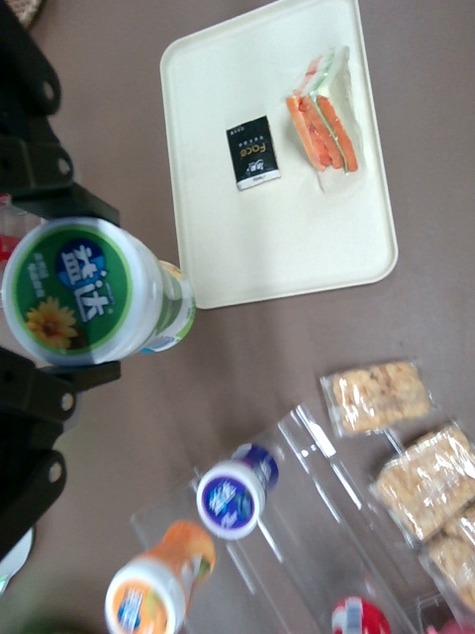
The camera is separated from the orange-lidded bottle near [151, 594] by 25.3 cm.
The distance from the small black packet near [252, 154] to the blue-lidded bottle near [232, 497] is 38.1 cm.
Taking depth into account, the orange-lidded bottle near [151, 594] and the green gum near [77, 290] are 23.0 cm apart.
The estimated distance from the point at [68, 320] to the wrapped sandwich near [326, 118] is 36.7 cm.
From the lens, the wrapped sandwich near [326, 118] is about 39.1 cm away.
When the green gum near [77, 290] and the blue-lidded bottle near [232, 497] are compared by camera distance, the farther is the blue-lidded bottle.
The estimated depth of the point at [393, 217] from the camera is 44.1 cm.
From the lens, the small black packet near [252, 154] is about 46.4 cm away.
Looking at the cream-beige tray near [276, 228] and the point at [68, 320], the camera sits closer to the point at [68, 320].
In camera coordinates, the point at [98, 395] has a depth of 54.4 cm.
